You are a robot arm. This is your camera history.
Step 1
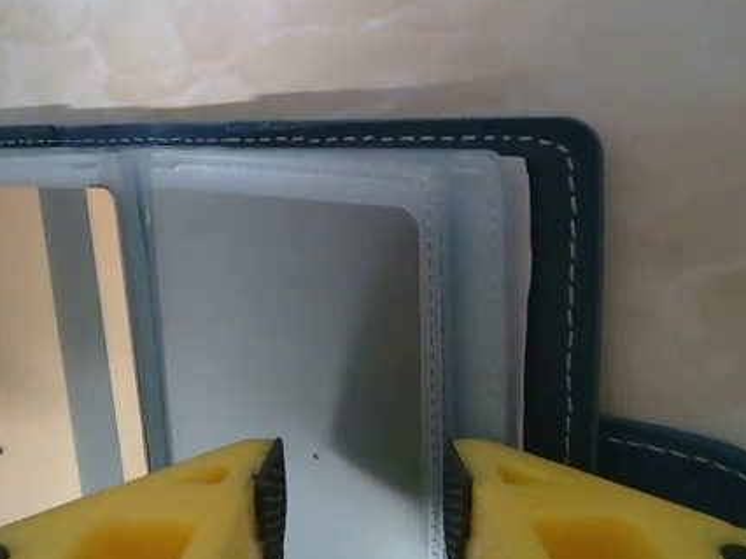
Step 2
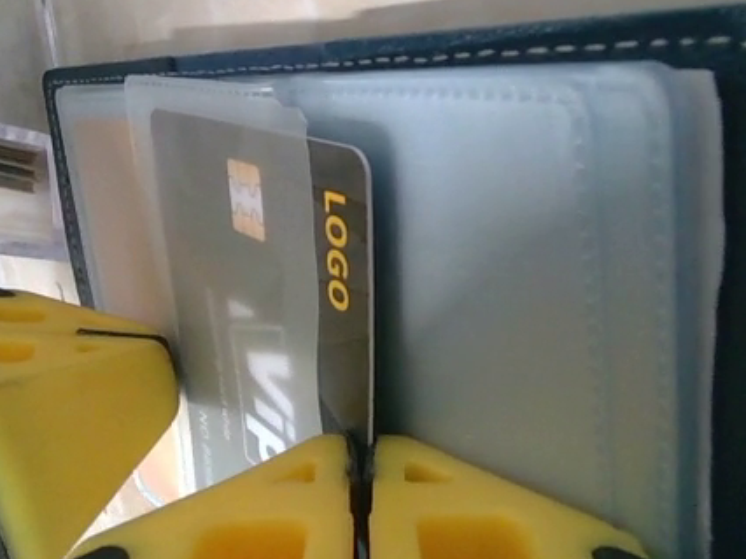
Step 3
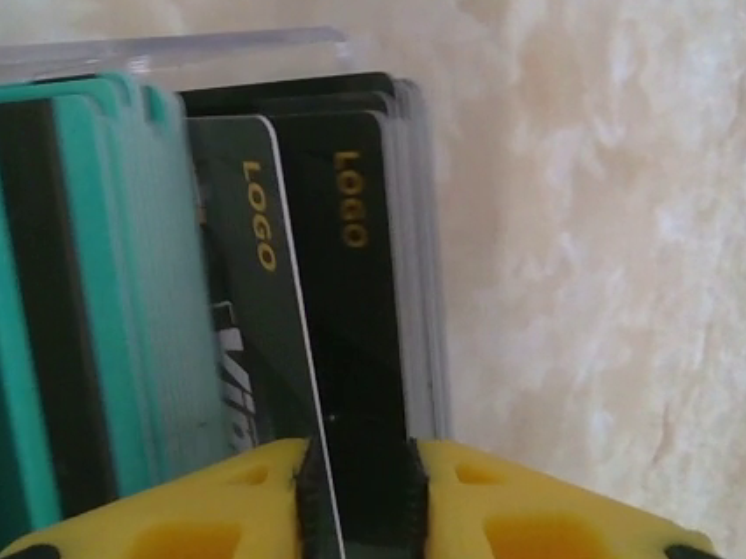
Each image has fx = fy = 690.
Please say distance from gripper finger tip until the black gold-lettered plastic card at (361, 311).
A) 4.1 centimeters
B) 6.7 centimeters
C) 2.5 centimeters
C
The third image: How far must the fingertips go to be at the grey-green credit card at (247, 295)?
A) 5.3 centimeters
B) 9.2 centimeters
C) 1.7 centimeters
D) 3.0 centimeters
D
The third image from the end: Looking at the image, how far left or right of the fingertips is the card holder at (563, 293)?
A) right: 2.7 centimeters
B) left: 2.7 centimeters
A
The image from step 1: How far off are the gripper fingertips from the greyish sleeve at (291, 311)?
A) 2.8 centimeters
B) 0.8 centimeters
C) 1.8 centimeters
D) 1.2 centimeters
A
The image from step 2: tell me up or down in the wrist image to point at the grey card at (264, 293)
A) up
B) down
A
